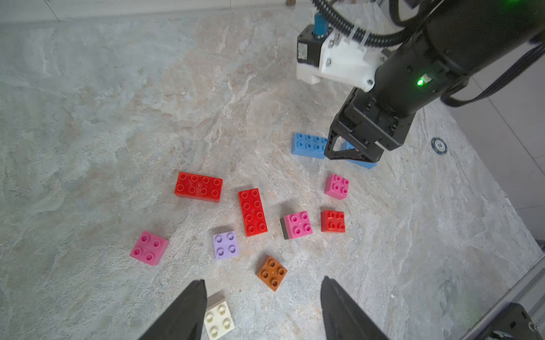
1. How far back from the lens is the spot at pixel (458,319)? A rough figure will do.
approximately 32 centimetres
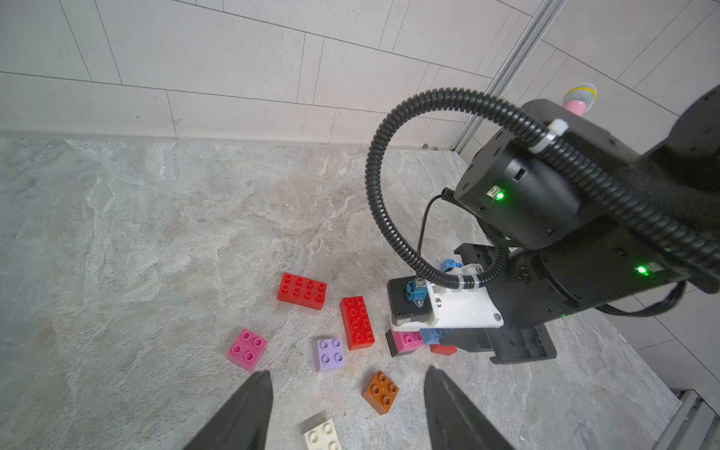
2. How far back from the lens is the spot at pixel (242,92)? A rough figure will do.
approximately 47 centimetres
